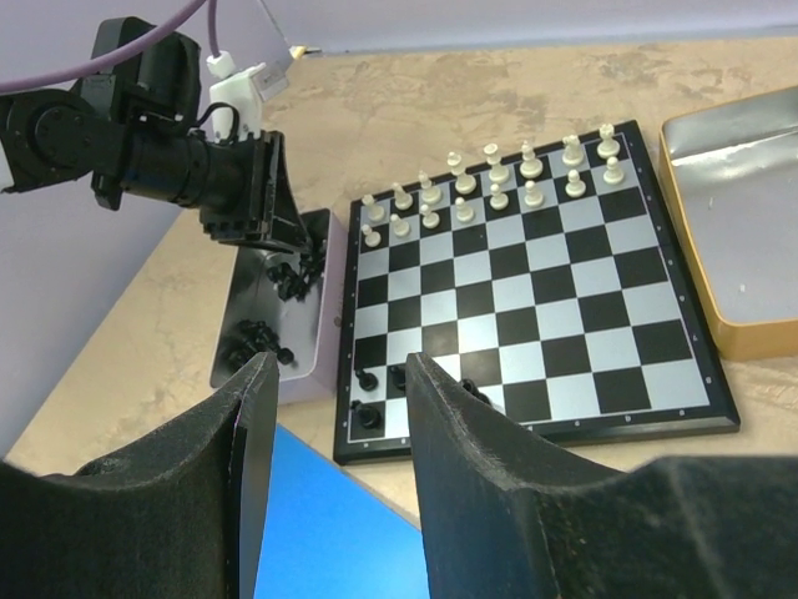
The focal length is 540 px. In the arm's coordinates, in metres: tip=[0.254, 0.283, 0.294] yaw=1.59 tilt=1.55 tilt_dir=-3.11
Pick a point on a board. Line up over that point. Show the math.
Board: pixel (540, 296)
Going straight down, the gripper lands at: (537, 563)
Error right in the image ≈ 0.046 m
Error up in the image ≈ 0.188 m
Image right, in the arm's axes = (cos(yaw), sin(yaw)) = (cos(1.59), sin(1.59)) = (-0.019, 1.000)
Image up, in the arm's axes = (-sin(yaw), cos(yaw)) = (-1.000, -0.019)
Move = error right · image right + error up · image up = 0.046 · (-0.019, 1.000) + 0.188 · (-1.000, -0.019) = (-0.189, 0.042) m
Goal = tip + move = (0.254, 0.283) + (-0.189, 0.042) = (0.065, 0.325) m
Distance to move = √((-0.189)² + 0.042²) = 0.194 m
Already lined up (within 0.02 m)? 0.194 ≥ 0.02, so no
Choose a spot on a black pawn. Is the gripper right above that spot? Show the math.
Black pawn: pixel (368, 381)
Going straight down, the gripper lands at: (537, 563)
Error right in the image ≈ -0.103 m
Error up in the image ≈ 0.147 m
Image right, in the arm's axes = (cos(yaw), sin(yaw)) = (cos(1.59), sin(1.59)) = (-0.019, 1.000)
Image up, in the arm's axes = (-sin(yaw), cos(yaw)) = (-1.000, -0.019)
Move = error right · image right + error up · image up = -0.103 · (-0.019, 1.000) + 0.147 · (-1.000, -0.019) = (-0.145, -0.106) m
Goal = tip + move = (0.254, 0.283) + (-0.145, -0.106) = (0.109, 0.177) m
Distance to move = √((-0.145)² + (-0.106)²) = 0.180 m
Lined up (within 0.02 m)? 0.180 ≥ 0.02, so no
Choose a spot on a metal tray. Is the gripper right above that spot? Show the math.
Metal tray: pixel (764, 155)
Going straight down, the gripper lands at: (537, 563)
Error right in the image ≈ 0.234 m
Error up in the image ≈ 0.271 m
Image right, in the arm's axes = (cos(yaw), sin(yaw)) = (cos(1.59), sin(1.59)) = (-0.019, 1.000)
Image up, in the arm's axes = (-sin(yaw), cos(yaw)) = (-1.000, -0.019)
Move = error right · image right + error up · image up = 0.234 · (-0.019, 1.000) + 0.271 · (-1.000, -0.019) = (-0.275, 0.229) m
Goal = tip + move = (0.254, 0.283) + (-0.275, 0.229) = (-0.021, 0.512) m
Distance to move = √((-0.275)² + 0.229²) = 0.358 m
Lined up (within 0.02 m)? 0.358 ≥ 0.02, so no
